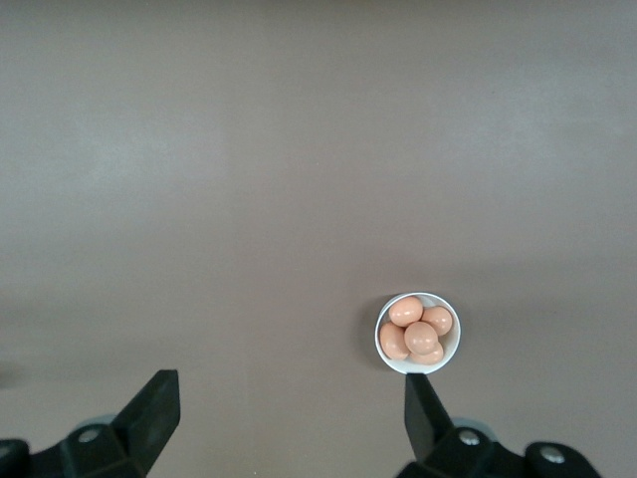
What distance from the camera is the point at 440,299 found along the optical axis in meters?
0.533

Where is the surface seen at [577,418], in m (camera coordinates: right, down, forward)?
(0.403, 0.280, 0.599)

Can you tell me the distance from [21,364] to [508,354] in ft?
2.396

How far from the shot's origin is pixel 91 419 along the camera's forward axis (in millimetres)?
579

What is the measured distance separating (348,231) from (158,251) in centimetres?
27.4

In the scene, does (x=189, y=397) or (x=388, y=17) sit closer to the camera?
(x=388, y=17)

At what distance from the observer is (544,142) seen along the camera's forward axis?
547 millimetres

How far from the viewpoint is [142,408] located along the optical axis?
0.394 ft

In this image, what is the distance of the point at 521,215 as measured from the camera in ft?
1.835

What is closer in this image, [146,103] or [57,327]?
[146,103]

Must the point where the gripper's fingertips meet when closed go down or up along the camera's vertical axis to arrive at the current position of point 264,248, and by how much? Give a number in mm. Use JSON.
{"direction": "up", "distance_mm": 48}

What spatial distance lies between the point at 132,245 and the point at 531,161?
23.05 inches

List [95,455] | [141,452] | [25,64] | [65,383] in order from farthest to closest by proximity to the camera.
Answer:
[65,383]
[25,64]
[141,452]
[95,455]

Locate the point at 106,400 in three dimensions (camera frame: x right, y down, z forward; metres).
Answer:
(-0.324, 0.242, 0.576)

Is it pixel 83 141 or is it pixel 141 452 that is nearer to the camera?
pixel 141 452

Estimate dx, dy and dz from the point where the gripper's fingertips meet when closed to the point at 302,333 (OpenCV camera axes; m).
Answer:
(-0.017, 0.077, 0.408)

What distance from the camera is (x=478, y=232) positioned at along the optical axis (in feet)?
1.839

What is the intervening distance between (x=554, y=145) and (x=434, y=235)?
0.704 feet

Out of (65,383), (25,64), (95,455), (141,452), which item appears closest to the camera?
(95,455)

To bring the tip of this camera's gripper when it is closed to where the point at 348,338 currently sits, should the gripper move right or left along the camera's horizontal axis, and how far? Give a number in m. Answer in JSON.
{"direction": "right", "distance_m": 0.052}

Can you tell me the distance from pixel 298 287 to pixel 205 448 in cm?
29.2

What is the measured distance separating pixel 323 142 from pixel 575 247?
1.322ft

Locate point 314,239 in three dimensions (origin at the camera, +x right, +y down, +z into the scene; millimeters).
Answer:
(-10, -2, 555)

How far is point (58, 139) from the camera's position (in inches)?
20.82

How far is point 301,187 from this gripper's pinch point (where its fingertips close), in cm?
40.5

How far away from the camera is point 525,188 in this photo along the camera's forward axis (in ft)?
1.819

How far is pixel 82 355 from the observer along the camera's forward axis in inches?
22.31
